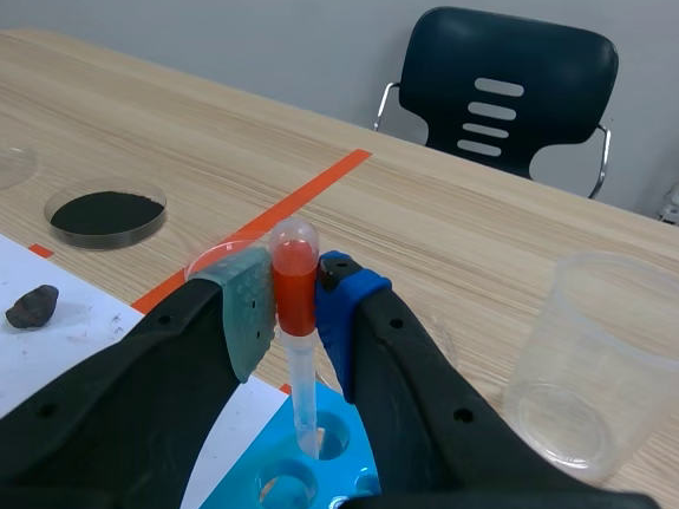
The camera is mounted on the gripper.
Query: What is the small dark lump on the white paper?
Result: It looks like a small, rough piece of dark rock.
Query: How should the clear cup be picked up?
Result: Grip it gently by its sides so the thin plastic isn't crushed.
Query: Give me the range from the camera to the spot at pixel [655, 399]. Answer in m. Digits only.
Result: 0.196
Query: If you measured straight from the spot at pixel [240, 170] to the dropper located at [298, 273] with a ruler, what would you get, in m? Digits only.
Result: 0.367
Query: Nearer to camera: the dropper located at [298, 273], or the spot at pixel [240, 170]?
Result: dropper located at [298, 273]
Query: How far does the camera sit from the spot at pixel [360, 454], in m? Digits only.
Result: 0.157
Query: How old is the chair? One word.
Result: Unknown
